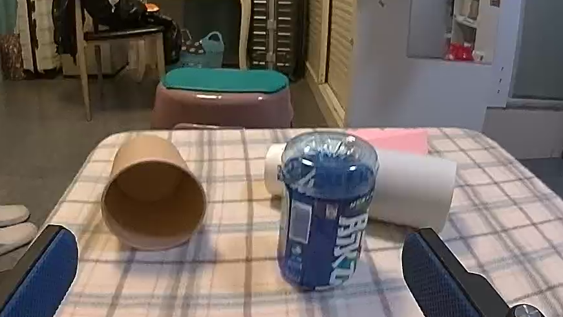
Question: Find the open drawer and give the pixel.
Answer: Not in this picture.

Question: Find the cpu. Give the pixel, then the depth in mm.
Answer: Cpu not found.

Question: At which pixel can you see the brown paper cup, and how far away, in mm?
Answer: (154, 195), 397 millimeters

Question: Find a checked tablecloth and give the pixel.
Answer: (228, 295)

